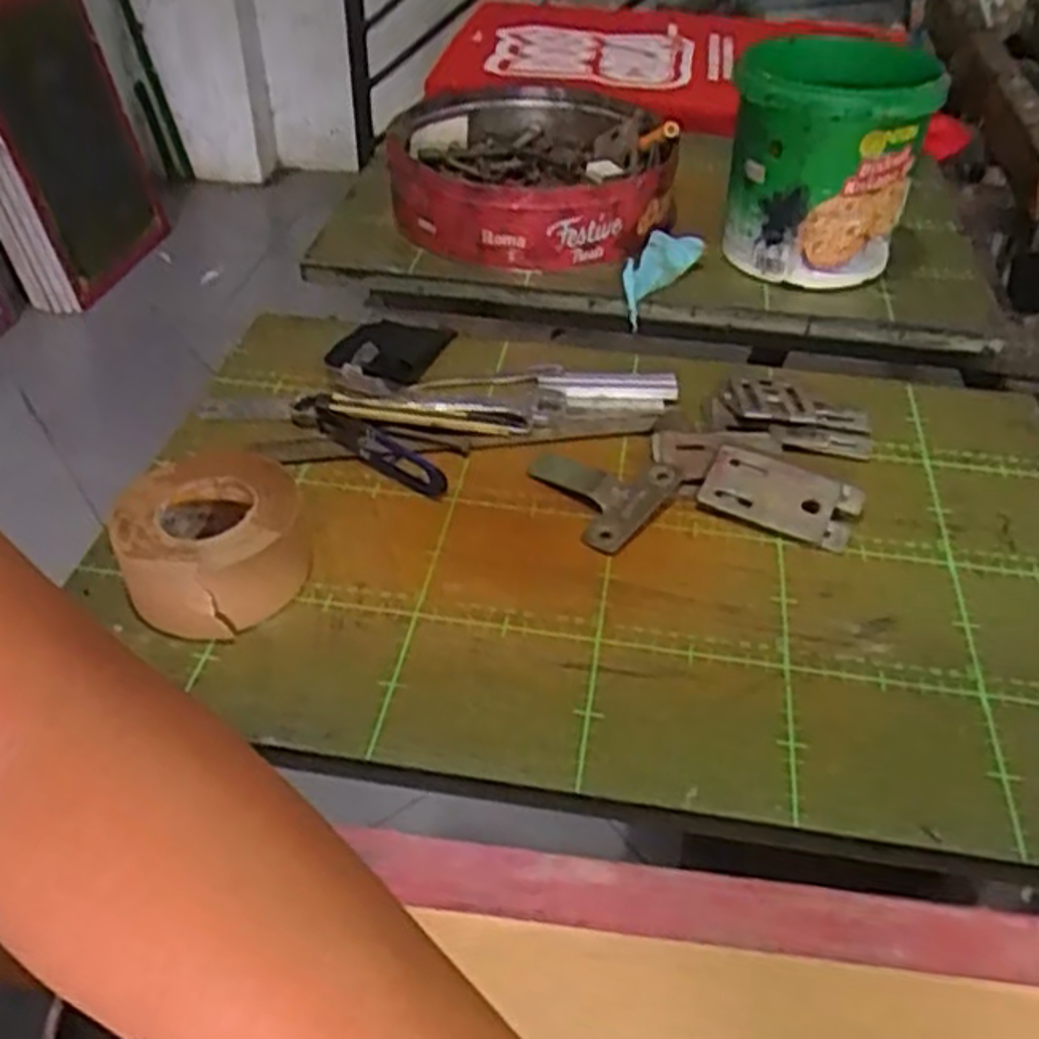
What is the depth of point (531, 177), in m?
0.913
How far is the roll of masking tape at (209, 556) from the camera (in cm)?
54.6
